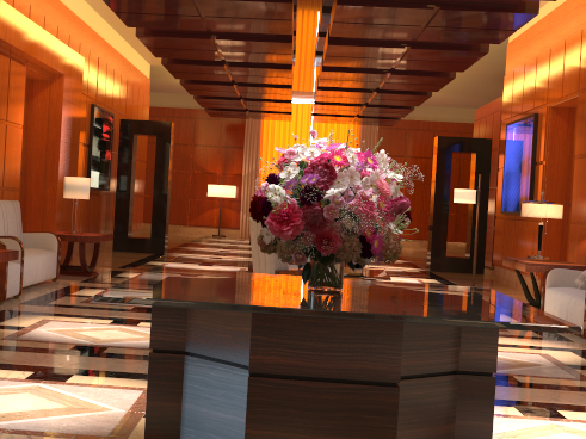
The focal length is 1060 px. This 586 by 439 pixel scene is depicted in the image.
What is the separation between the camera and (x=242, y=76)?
61.2ft

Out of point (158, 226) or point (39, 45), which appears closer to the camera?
point (39, 45)

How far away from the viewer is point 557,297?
10768 mm

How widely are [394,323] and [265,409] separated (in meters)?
0.53

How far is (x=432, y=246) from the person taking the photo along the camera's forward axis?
64.7 feet

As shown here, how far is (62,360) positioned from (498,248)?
12073 mm

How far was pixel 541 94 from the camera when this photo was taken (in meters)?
15.3

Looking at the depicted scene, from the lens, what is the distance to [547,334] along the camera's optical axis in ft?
33.5

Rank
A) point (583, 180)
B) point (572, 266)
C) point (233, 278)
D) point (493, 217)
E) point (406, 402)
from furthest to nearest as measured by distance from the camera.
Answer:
point (493, 217) → point (583, 180) → point (572, 266) → point (233, 278) → point (406, 402)

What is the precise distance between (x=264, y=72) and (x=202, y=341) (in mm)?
14169

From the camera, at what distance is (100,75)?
1840cm

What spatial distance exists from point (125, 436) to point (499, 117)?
1806 cm

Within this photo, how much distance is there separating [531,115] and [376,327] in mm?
12471

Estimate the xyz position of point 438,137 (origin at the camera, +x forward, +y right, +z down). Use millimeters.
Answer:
(19703, 2657, -1503)

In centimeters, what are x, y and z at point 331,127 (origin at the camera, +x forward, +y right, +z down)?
(3116, 110, -271)

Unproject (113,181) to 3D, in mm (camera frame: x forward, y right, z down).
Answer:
(20440, -3495, -734)

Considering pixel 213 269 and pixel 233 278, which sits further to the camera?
pixel 213 269

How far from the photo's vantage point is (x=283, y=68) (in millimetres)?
17371

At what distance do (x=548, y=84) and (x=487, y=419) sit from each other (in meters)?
11.5

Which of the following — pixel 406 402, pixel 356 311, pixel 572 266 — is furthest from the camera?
pixel 572 266

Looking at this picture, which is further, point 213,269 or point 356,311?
point 213,269

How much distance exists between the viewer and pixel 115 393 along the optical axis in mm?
5720

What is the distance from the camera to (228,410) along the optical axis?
3.86 m
